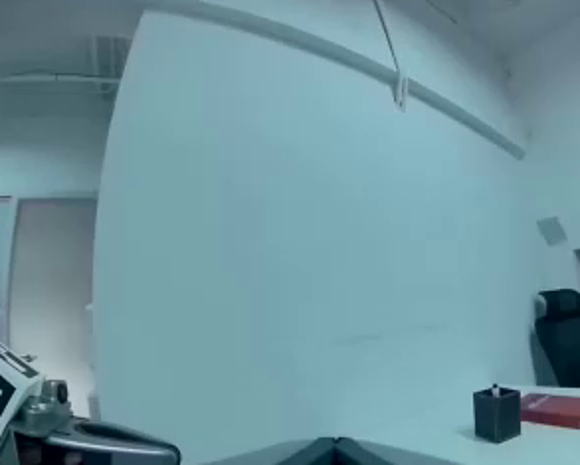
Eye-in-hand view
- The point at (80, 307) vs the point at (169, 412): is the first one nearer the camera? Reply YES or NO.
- NO
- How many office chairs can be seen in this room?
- There is one chair, partly visible at the right edge.
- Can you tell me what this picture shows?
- It shows an office-like room with a large pale wall, a white table holding a dark pen holder and a red flat item, a dark chair at the right, and some robot or gripper hardware along the bottom.
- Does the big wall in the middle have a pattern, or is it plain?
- Plain and smooth
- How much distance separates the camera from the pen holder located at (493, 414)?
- 51.1cm or so.
